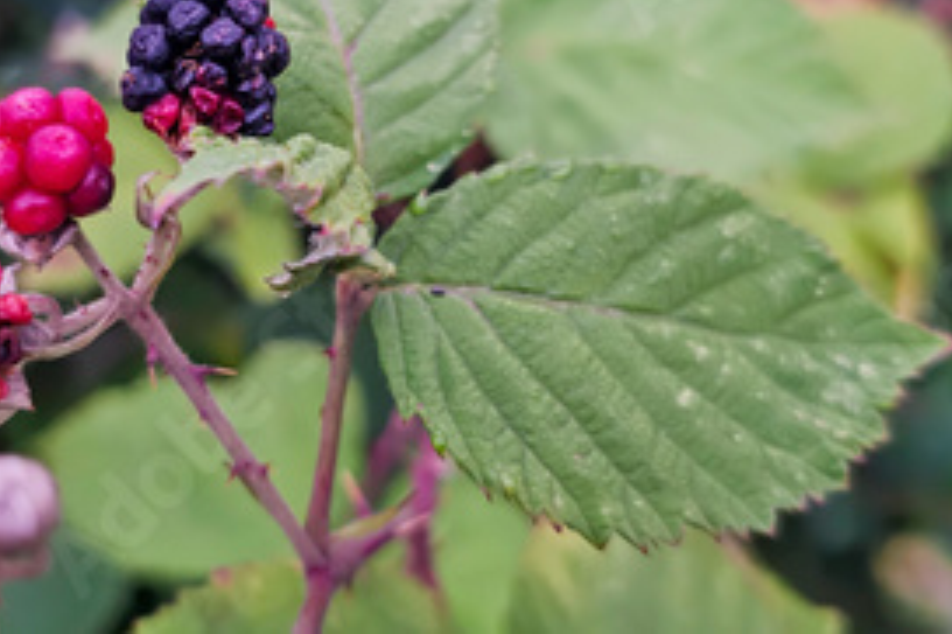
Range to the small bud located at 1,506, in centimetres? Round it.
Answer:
15 cm
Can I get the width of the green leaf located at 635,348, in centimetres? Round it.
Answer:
4 cm
